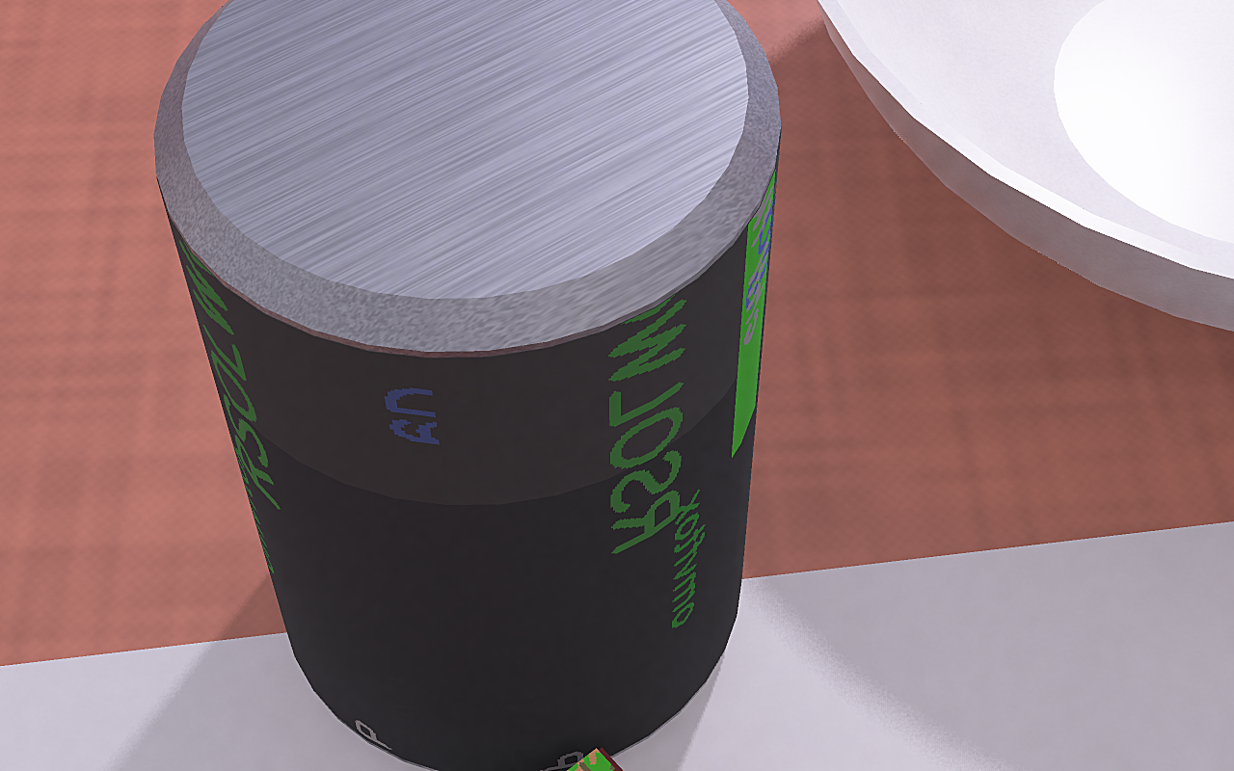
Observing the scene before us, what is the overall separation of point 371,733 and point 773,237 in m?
0.128

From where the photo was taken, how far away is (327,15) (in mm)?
225

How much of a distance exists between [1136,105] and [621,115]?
0.611 ft

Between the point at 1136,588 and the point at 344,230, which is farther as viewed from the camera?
the point at 1136,588

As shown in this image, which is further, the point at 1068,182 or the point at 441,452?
the point at 1068,182

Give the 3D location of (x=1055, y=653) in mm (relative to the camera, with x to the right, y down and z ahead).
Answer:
(70, 43, 296)

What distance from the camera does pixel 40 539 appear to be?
12.25 inches

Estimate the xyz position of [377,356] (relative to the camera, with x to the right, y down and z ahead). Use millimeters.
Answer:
(-26, -3, 200)

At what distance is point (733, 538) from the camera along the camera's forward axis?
26.5cm

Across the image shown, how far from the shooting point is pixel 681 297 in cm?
20.5

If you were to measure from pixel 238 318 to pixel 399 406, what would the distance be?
21mm

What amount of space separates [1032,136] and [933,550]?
9.6 cm

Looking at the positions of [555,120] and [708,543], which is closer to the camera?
[555,120]

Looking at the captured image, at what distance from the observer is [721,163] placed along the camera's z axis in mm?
209

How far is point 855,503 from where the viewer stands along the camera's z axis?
1.032ft

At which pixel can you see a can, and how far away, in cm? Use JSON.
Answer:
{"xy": [485, 348], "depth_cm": 19.8}

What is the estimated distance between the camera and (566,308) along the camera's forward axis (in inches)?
7.83

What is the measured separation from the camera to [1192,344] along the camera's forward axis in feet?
1.101
